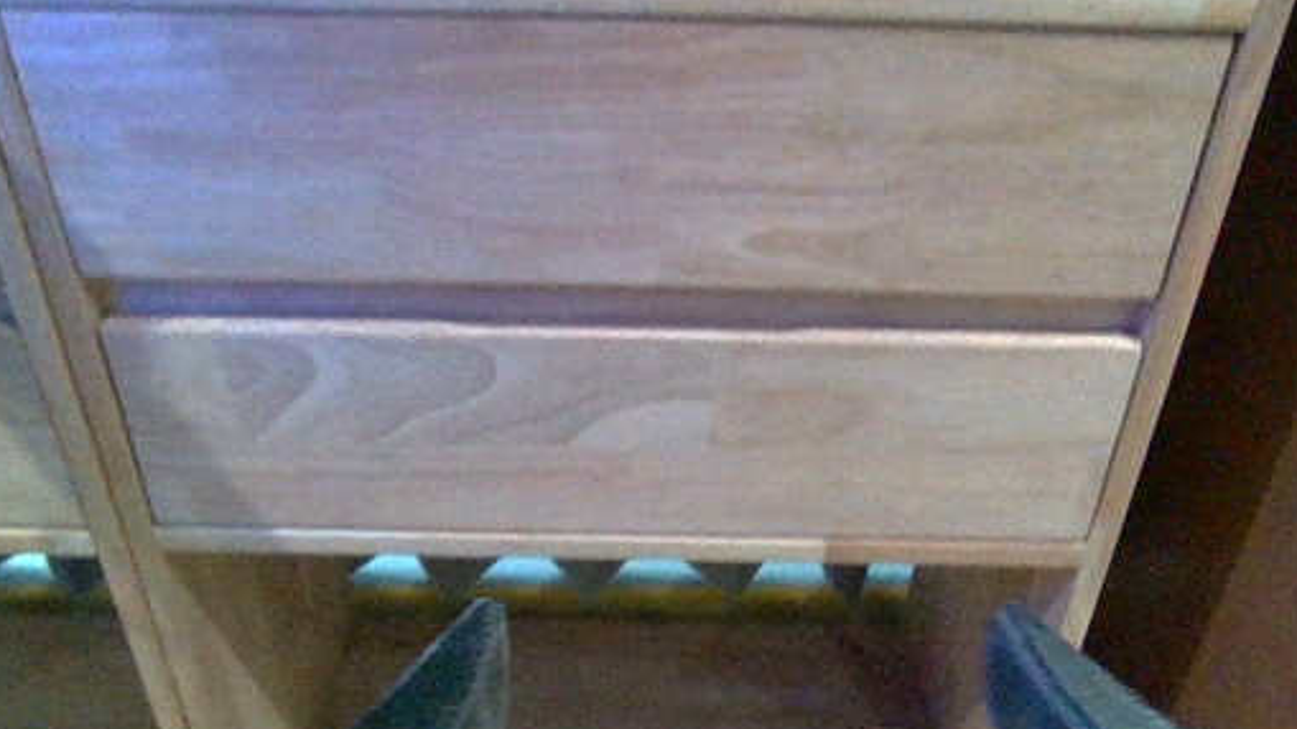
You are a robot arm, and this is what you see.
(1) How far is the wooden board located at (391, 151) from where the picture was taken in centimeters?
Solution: 46 cm
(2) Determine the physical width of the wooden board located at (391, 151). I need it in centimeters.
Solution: 12 cm
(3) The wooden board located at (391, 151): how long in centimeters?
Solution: 53 cm
